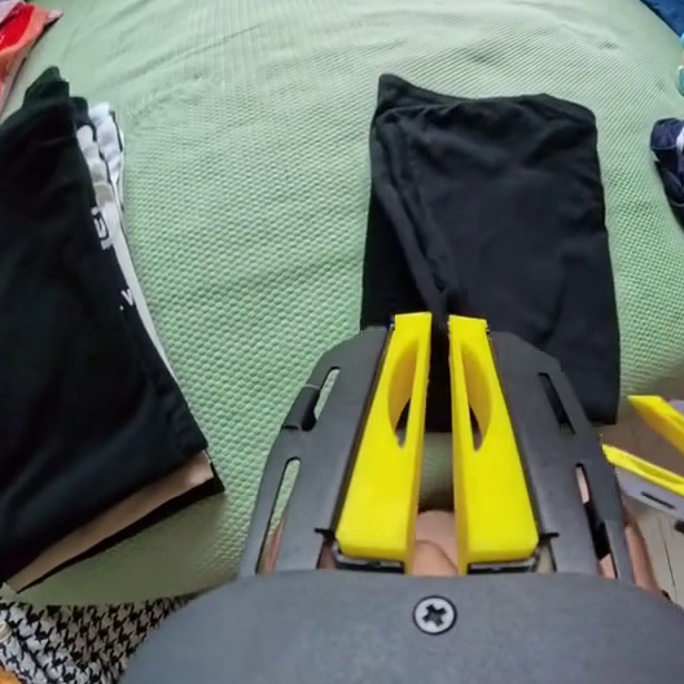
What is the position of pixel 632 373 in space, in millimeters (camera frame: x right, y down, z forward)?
(374, 44, 371)

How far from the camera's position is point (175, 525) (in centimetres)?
36.1

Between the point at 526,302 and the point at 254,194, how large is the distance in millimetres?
349

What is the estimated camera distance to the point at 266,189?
1.389ft

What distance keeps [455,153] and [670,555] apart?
4.869 ft

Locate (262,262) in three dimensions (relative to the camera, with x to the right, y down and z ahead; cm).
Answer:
(-9.1, -8.7, 40.6)

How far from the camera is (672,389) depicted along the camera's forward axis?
0.393 meters

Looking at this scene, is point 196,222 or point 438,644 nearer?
point 438,644

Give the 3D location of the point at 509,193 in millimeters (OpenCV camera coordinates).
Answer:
(213, -200, 424)

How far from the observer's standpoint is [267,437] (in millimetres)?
380

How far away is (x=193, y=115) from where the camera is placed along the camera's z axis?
452 millimetres

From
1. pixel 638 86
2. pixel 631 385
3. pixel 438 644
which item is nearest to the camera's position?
pixel 438 644

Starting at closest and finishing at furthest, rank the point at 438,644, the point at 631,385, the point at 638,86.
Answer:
the point at 438,644 < the point at 631,385 < the point at 638,86

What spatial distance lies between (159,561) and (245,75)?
0.644 metres

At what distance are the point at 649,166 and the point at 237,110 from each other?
67.7 centimetres

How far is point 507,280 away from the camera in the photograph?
39.6 centimetres

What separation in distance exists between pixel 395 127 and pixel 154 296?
1.217 feet

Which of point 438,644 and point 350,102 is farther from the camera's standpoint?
point 350,102

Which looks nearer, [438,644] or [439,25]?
[438,644]

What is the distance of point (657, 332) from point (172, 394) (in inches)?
23.47

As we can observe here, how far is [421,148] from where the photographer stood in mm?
439

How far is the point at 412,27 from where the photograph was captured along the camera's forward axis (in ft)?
1.677

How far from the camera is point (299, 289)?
0.405 m
